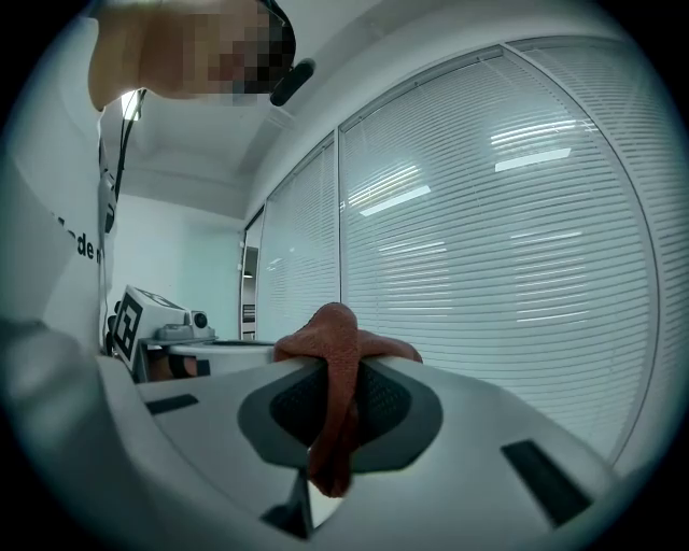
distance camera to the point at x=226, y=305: 1177 mm
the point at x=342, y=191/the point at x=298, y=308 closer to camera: the point at x=342, y=191
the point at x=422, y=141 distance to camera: 315 mm
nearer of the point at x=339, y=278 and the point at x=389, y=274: the point at x=389, y=274
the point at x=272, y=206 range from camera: 865 mm
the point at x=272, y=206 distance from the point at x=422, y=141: 830 mm
